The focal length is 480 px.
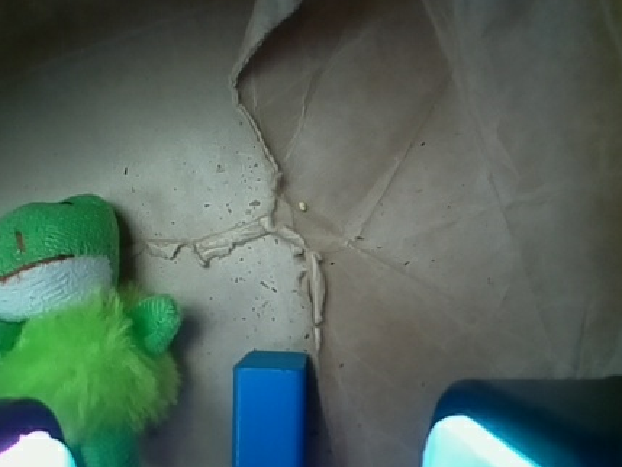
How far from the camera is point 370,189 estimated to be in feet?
0.461

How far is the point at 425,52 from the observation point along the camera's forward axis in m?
0.142

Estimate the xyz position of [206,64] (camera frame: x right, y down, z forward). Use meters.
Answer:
(-0.032, -0.054, 0.150)

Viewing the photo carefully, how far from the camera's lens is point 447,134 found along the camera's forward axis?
14.2 centimetres

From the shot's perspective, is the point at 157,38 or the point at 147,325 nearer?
the point at 147,325

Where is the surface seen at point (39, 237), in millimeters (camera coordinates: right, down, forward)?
(-65, 0, 107)

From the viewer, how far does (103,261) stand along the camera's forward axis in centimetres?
11.8

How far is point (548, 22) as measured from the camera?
0.125 metres

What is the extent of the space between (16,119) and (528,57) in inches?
6.07

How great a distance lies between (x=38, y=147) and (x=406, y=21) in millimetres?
120

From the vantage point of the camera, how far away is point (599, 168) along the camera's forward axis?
0.125 meters

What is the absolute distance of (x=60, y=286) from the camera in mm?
107

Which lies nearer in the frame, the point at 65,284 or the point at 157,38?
the point at 65,284

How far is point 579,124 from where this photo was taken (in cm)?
12.6

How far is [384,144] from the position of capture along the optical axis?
141 millimetres

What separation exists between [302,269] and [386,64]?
0.063 metres

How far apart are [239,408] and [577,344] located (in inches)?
3.54

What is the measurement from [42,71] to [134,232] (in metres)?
0.065

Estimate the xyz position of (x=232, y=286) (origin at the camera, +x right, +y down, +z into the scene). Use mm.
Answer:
(-23, 16, 142)

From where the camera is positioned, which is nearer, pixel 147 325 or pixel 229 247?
pixel 147 325

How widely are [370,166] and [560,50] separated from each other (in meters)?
0.054
